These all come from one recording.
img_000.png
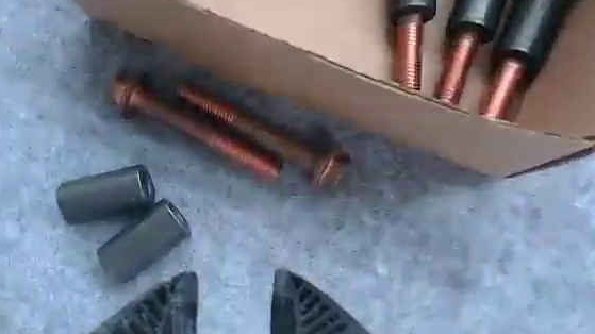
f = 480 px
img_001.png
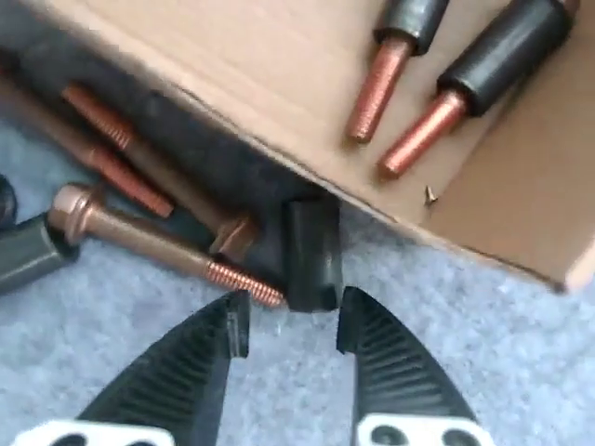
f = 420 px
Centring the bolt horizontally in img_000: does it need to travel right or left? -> right
